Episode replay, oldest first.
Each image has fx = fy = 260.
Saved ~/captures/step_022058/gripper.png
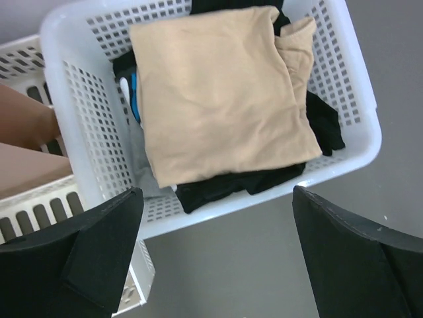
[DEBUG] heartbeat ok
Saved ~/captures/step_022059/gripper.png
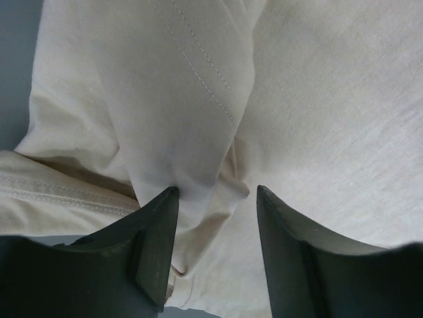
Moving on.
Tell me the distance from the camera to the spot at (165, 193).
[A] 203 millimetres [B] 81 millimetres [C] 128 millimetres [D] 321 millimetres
C
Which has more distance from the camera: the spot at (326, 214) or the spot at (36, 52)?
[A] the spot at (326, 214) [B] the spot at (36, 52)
A
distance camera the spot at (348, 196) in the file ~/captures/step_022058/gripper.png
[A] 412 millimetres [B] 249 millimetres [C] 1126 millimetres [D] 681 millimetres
A
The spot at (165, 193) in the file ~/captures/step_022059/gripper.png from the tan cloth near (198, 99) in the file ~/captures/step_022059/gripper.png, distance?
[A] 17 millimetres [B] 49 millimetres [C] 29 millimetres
B
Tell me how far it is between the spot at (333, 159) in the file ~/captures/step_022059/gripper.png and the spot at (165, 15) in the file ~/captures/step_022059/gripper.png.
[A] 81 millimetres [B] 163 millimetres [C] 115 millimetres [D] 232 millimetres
C
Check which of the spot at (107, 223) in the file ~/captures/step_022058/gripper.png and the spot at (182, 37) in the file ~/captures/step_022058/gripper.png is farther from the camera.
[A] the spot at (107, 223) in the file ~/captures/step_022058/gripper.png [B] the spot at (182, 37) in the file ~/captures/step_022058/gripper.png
B
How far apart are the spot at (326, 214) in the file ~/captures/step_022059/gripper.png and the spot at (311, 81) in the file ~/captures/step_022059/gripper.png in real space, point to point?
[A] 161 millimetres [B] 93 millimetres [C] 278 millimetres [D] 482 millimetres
B
